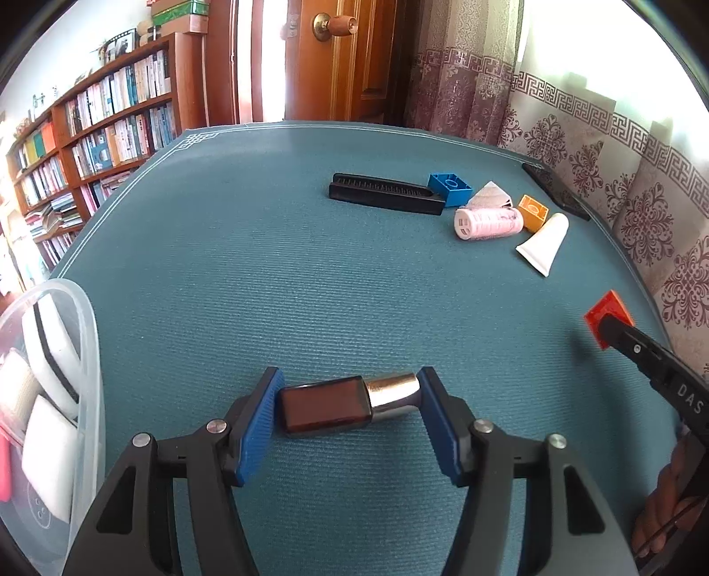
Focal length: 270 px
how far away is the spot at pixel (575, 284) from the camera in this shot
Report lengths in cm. 19.2
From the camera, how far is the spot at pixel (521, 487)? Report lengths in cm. 9.4
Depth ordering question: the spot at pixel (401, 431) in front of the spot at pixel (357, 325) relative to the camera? yes
